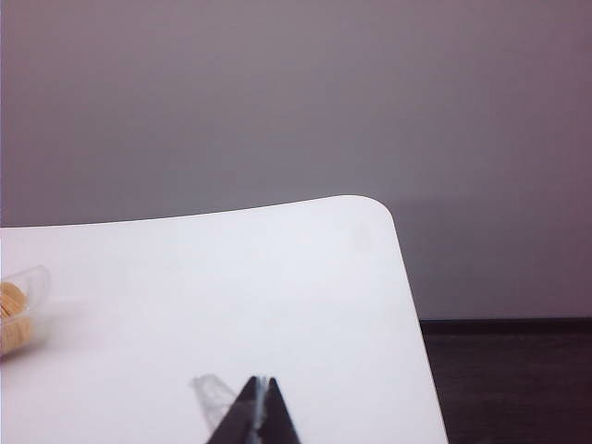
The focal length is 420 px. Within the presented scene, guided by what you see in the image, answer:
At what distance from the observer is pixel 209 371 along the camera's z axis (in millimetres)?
329

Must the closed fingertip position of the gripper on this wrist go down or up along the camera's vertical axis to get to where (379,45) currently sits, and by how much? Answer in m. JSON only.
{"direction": "up", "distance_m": 0.312}

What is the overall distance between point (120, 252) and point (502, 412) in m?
0.929

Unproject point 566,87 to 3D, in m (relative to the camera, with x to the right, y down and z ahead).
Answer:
(0.440, -0.221, 0.699)

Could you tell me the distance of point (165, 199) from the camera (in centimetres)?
87.8

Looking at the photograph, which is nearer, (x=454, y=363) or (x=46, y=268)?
(x=46, y=268)

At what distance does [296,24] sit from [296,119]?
6.20 inches

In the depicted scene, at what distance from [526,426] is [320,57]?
2.947 ft

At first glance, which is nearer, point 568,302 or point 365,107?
point 365,107

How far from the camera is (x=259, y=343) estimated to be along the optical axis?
13.64 inches

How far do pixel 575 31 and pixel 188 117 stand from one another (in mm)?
641

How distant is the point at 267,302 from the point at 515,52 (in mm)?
577

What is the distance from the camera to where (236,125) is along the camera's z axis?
757mm

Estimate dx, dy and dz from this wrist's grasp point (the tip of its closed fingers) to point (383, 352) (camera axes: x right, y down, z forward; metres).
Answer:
(0.073, 0.067, 0.235)

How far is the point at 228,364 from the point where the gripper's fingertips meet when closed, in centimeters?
25.3

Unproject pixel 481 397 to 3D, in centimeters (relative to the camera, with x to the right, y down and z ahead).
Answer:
(42.7, 41.9, 100.2)

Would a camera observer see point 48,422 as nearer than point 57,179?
Yes

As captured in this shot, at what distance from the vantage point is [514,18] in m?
0.637

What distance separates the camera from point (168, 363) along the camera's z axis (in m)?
0.337

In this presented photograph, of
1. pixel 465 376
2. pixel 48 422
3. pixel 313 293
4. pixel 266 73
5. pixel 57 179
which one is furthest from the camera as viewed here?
pixel 465 376

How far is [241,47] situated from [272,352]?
0.508 meters

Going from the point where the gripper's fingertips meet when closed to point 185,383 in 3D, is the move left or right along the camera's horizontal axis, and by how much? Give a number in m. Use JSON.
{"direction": "left", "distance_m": 0.079}

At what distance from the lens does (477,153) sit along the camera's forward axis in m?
0.782

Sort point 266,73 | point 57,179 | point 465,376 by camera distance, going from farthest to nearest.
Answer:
point 465,376
point 57,179
point 266,73

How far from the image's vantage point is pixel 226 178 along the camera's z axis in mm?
838

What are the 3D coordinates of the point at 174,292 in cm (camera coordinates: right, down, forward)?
(-12.0, 6.8, 39.9)

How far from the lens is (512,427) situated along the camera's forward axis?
939 millimetres
